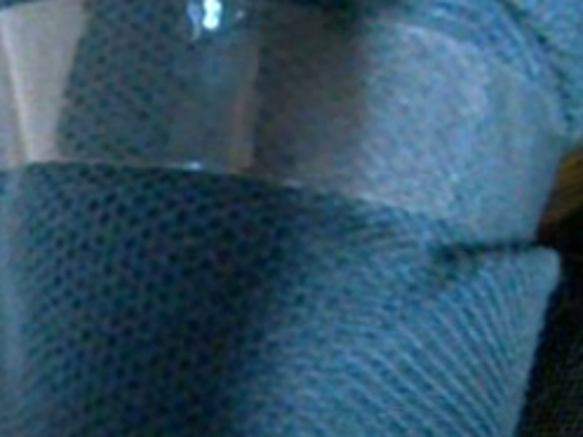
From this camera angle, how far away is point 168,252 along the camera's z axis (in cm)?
6.1

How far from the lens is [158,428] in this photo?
6.0 centimetres

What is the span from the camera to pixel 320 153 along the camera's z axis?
0.064m

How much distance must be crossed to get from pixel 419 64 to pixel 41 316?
0.124 feet

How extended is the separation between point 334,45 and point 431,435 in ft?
0.112

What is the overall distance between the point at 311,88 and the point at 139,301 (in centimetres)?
2.2

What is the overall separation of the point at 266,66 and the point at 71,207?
0.77 inches

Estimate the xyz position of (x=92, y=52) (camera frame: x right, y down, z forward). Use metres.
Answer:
(-0.017, -0.014, 0.063)

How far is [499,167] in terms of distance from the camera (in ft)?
0.241

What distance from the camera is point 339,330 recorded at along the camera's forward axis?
0.206 feet

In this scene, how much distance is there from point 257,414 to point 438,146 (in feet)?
0.090

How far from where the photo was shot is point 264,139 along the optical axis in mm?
63

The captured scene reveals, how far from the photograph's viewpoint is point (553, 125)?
3.13 inches

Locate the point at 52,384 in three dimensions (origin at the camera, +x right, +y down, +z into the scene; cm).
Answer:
(-2.0, 1.4, 6.0)

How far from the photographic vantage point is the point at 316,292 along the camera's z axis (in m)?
0.063

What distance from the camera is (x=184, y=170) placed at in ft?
0.204

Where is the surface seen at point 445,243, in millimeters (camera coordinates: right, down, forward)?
(13, 2, 69)
